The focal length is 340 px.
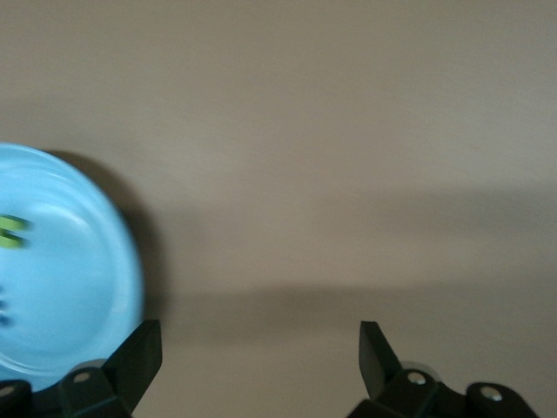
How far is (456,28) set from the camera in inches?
8.48

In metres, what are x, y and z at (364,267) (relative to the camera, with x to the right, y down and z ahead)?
(0.058, 0.038, 0.235)

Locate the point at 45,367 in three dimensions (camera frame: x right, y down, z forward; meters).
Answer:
(-0.187, 0.122, 0.266)

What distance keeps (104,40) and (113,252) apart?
156mm

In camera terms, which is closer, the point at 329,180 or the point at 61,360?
the point at 329,180

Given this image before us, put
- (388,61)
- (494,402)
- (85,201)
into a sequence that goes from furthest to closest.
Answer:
(85,201) → (388,61) → (494,402)

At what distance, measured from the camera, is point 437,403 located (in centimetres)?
9.8

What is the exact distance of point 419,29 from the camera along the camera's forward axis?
0.715 feet

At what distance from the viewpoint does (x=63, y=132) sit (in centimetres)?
25.4

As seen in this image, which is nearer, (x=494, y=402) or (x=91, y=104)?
(x=494, y=402)

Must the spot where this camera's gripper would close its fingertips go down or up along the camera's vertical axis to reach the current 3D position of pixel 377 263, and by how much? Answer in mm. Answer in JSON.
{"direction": "up", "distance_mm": 27}

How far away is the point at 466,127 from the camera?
220 mm

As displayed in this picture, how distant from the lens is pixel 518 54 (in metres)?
0.21

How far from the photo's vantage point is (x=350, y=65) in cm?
22.5

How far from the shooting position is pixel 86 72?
0.814 feet

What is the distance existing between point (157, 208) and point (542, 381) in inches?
11.57

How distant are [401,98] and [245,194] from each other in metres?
0.12

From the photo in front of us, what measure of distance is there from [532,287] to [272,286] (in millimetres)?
175

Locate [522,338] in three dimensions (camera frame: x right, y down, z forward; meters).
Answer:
(0.164, 0.085, 0.227)

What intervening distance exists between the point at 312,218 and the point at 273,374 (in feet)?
0.40

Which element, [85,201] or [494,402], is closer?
[494,402]

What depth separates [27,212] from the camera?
0.848ft

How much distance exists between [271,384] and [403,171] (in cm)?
18.2

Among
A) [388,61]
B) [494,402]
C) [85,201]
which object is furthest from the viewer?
[85,201]

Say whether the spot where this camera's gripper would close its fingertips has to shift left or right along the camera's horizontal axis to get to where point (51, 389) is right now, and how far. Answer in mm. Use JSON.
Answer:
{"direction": "left", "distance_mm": 62}

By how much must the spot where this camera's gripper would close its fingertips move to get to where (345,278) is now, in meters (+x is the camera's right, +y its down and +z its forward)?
(0.056, -0.016, 0.073)

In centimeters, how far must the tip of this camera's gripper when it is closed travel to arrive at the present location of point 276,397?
11.5
